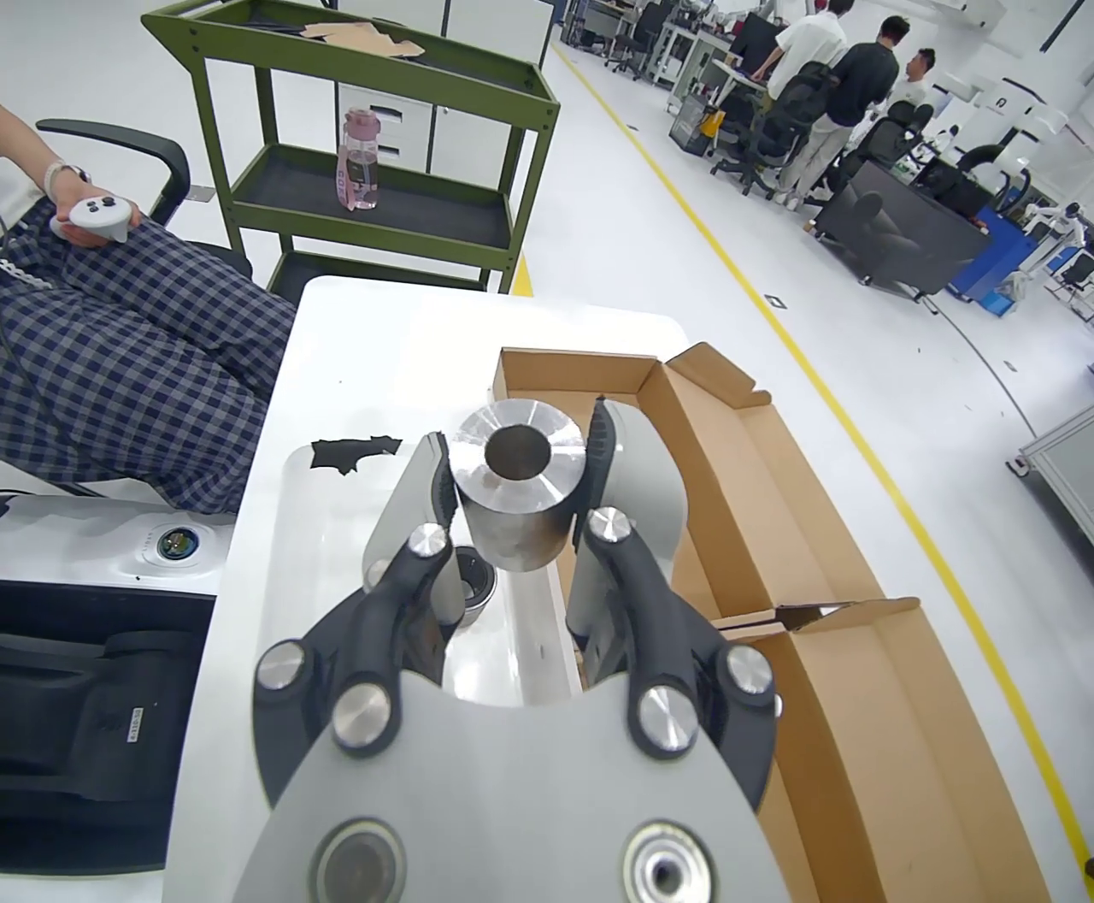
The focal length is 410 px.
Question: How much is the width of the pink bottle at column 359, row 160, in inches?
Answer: 3.7

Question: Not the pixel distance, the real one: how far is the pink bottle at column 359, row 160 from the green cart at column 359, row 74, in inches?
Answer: 12.5

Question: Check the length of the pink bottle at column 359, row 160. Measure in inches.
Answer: 8.7

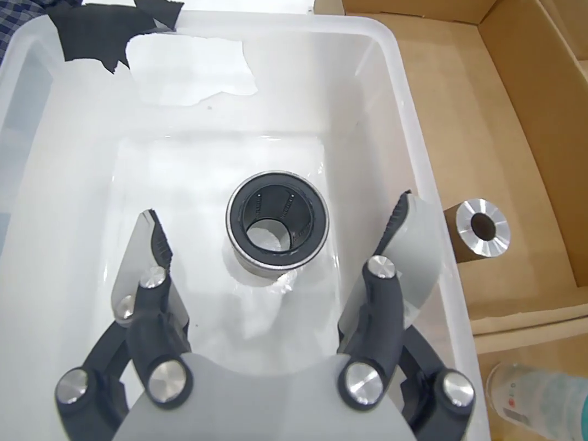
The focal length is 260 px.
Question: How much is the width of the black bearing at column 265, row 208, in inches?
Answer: 1.9

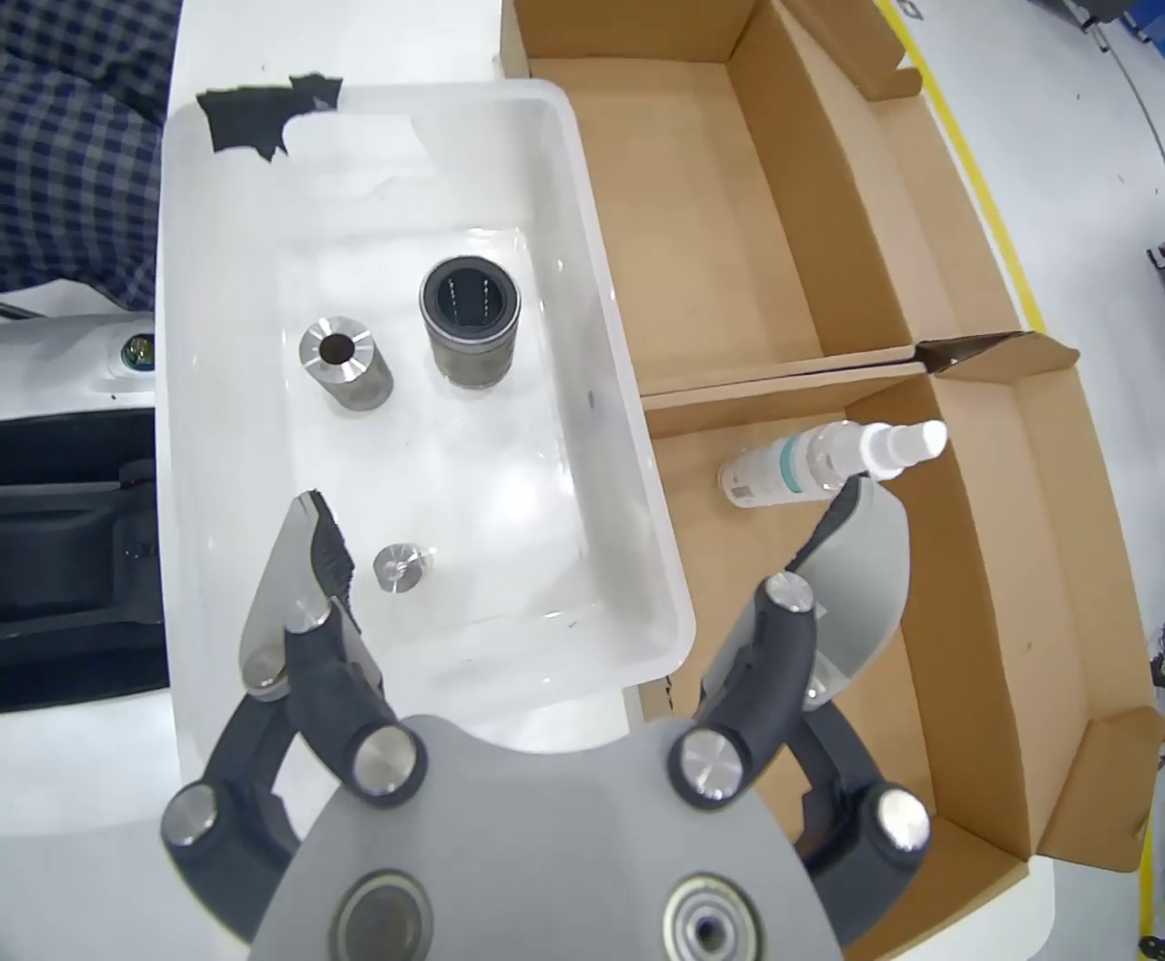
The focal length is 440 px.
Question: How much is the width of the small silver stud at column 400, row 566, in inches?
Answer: 1.0

